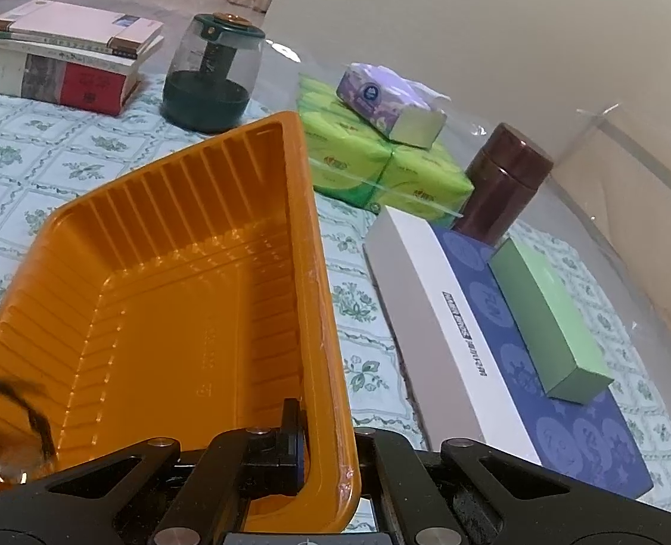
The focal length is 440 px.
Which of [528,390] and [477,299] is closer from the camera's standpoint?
[528,390]

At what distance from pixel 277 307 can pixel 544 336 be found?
29.2 centimetres

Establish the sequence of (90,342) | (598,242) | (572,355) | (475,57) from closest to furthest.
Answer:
(90,342)
(572,355)
(598,242)
(475,57)

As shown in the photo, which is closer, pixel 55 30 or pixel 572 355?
pixel 572 355

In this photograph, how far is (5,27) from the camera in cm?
39.1

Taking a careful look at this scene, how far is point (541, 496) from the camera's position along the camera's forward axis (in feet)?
0.218

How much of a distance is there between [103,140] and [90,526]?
0.504 meters

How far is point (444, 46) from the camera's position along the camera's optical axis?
4.194 ft

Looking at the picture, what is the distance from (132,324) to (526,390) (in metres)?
0.317

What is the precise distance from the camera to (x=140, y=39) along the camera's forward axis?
489 mm

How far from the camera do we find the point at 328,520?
84 millimetres

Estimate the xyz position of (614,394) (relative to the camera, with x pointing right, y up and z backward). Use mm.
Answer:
(429, -176, -566)

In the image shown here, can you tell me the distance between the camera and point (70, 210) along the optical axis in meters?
0.255

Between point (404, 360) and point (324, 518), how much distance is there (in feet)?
1.002

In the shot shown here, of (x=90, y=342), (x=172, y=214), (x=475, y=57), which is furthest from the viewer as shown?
(x=475, y=57)

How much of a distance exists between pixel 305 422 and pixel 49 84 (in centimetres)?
59.2

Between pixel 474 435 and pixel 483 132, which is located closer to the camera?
pixel 474 435

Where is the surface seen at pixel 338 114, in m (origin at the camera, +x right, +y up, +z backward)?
(0.006, 0.212, -0.573)

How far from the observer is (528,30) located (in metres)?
1.238

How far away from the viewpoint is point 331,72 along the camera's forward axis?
1.170 meters

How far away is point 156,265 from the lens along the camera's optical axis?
274mm

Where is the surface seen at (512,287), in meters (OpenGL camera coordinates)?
(0.190, -0.014, -0.455)

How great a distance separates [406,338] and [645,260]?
111.5cm
